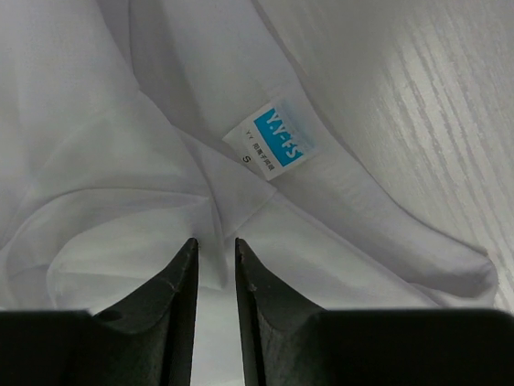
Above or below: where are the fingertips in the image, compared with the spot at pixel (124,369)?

Above.

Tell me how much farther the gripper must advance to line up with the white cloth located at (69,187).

3.3 centimetres.

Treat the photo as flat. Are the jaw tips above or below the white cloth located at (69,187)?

Below.

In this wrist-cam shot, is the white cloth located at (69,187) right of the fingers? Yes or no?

No.

